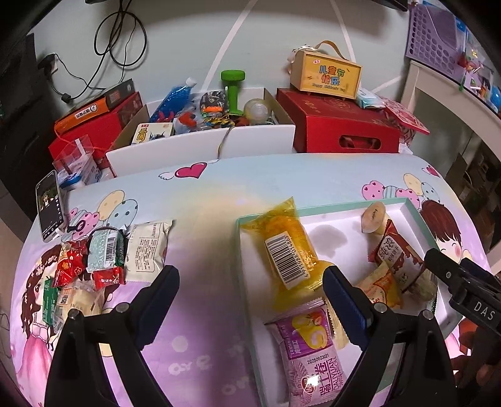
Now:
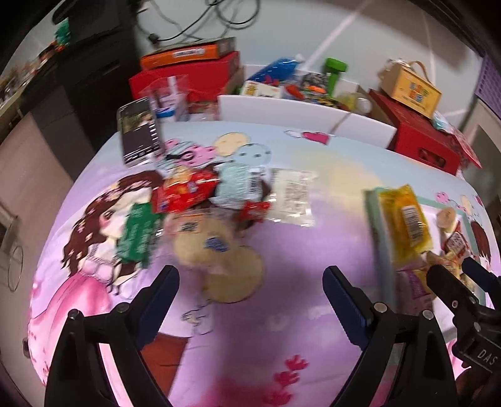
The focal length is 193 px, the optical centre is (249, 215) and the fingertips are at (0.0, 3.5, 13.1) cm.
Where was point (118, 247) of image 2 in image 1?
[43, 315]
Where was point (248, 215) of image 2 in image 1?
[102, 283]
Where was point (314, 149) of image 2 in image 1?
[184, 187]
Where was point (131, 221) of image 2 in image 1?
[45, 294]
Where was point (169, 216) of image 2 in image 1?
[60, 289]
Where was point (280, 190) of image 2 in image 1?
[131, 251]
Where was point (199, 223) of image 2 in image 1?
[68, 296]
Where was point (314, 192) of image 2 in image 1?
[173, 241]
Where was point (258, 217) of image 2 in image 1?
[114, 282]
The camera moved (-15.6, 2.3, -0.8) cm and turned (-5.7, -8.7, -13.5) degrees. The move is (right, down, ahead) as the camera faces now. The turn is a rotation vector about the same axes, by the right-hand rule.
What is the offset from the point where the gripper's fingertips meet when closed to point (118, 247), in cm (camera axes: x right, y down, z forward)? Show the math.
Same point in image 1: (43, 315)
Lens distortion: too large to triangulate
Depth by eye ≈ 18.5 cm
Right of the camera ≈ -15.3 cm
Down from the camera ≈ 3.8 cm
Offset = (right, down, depth) − fingertips = (-15.3, 3.8, 18.5) − (0.0, 3.5, 13.1) = (-15.3, 0.3, 5.4) cm
Between the fingers? no
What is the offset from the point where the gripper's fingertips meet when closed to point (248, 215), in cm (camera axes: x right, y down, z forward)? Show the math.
Same point in image 1: (102, 283)
Lens distortion: too large to triangulate
Depth by eye ≈ 20.4 cm
Right of the camera = (x − centre x) × depth / focal length = (248 − 249) × 20.4 / 193 = -0.1 cm
Down from the camera = (y − centre y) × depth / focal length = (215 − 215) × 20.4 / 193 = 0.0 cm
Offset = (right, down, depth) − fingertips = (-0.1, 0.0, 20.4) − (0.0, 3.5, 13.1) = (-0.1, -3.5, 7.3) cm
Between the fingers? no
